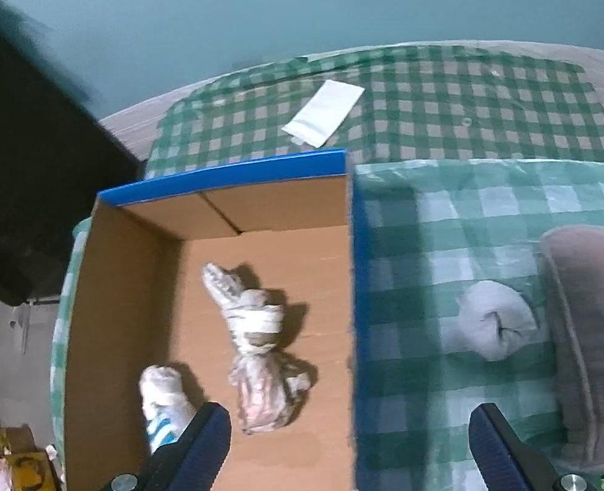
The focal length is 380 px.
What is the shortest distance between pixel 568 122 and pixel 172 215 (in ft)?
2.756

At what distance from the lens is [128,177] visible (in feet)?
3.938

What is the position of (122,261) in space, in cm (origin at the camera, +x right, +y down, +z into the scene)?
(-17.0, 1.0, 32.7)

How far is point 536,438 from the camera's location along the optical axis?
0.225 metres

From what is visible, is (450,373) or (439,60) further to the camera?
(439,60)

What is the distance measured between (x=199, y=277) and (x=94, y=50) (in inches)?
33.03

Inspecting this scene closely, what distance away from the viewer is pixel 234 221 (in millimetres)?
348

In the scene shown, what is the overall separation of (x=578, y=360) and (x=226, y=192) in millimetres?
300

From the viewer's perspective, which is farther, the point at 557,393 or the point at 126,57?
the point at 126,57

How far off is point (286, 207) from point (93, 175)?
97.3 cm

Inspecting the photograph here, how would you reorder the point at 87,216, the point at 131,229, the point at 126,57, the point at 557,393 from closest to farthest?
the point at 557,393 → the point at 131,229 → the point at 126,57 → the point at 87,216

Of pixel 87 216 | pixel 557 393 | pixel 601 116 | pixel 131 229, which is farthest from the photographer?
pixel 87 216

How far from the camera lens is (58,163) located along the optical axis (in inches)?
34.56

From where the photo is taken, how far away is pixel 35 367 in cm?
130.4

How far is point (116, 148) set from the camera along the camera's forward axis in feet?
3.725

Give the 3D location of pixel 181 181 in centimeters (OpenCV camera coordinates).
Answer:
(-9.4, -5.2, 28.1)

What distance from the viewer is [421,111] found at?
0.776 meters

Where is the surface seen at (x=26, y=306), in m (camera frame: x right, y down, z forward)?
(-1.335, 0.220, 1.432)

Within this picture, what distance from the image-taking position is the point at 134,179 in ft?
4.036

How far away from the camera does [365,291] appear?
0.991ft

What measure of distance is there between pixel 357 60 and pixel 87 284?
0.803 meters

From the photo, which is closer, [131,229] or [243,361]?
[243,361]

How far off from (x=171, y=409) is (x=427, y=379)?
214mm
